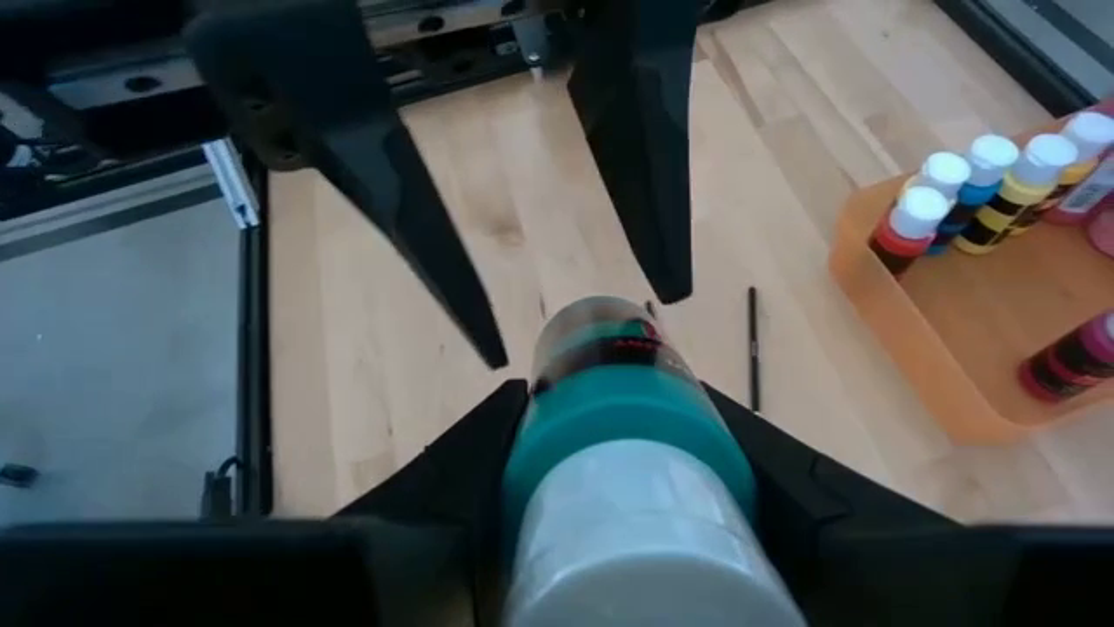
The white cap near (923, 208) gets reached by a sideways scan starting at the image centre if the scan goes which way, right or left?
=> Right
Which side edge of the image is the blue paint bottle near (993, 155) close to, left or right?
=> Right
